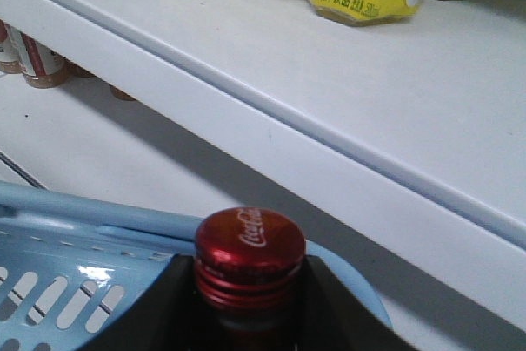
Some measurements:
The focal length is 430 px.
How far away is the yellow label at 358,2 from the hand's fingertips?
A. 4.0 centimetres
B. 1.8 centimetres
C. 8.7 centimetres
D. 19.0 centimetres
D.

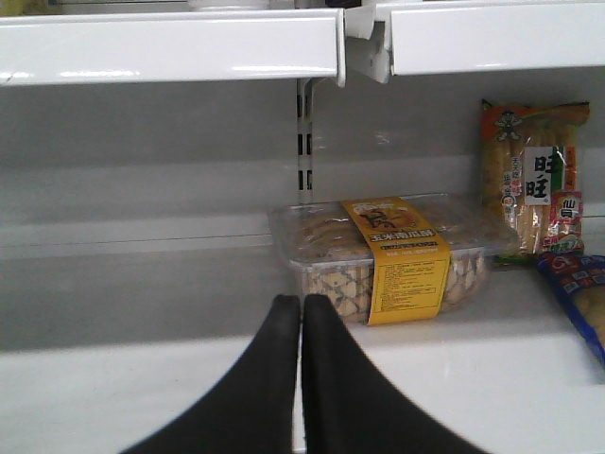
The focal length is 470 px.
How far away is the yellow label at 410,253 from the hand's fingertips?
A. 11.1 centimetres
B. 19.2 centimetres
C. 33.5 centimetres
C.

